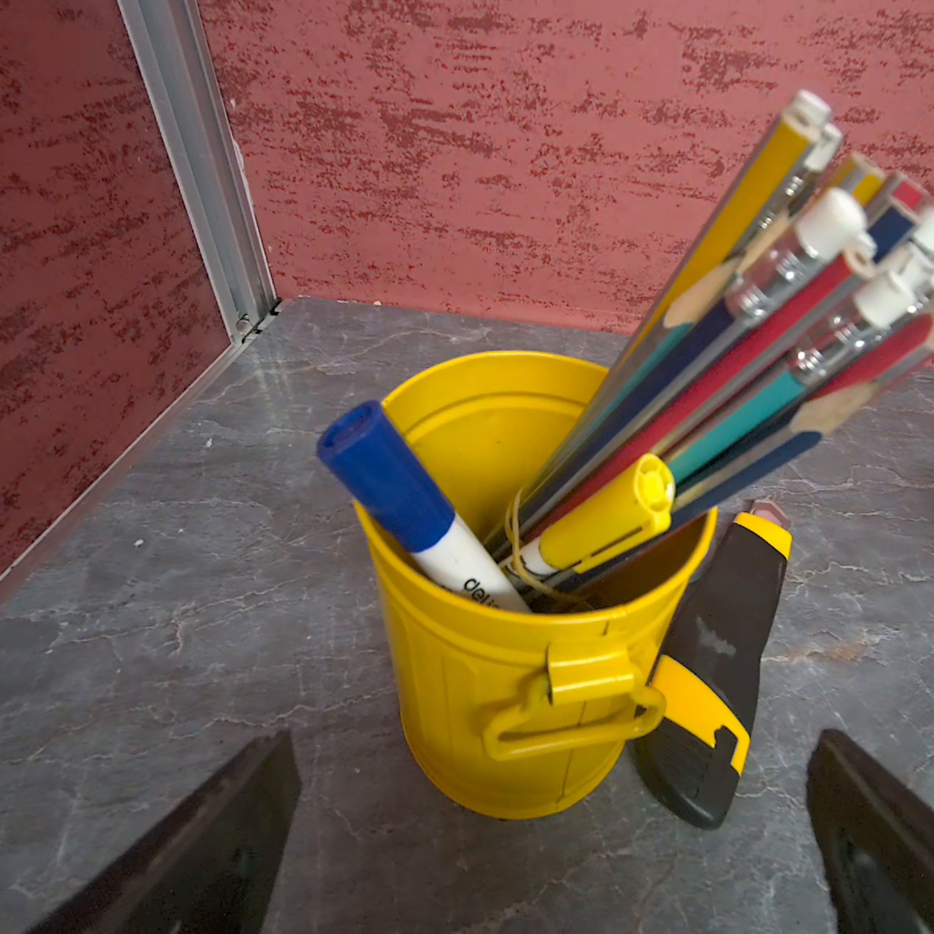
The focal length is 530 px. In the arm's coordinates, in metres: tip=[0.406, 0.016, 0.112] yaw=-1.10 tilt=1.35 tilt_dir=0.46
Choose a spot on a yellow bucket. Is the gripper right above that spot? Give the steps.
Yellow bucket: pixel (528, 696)
Where the gripper would land: (520, 913)
Offset right in the picture: about -0.003 m
Offset up in the picture: about 0.015 m
Picture right, in the arm's axes = (cos(yaw), sin(yaw)) = (cos(-1.10), sin(-1.10)) = (0.454, -0.891)
Picture up, in the arm's axes = (-sin(yaw), cos(yaw)) = (0.891, 0.454)
Move = offset right * picture right + offset up * picture up = -0.003 * (0.454, -0.891) + 0.015 * (0.891, 0.454) = (0.012, 0.009) m
Target = tip + move = (0.406, 0.016) + (0.012, 0.009) = (0.418, 0.025) m
Length of the move = sqrt(0.012^2 + 0.009^2) = 0.015 m
Lined up (within 0.02 m)? 0.015 < 0.02, so yes
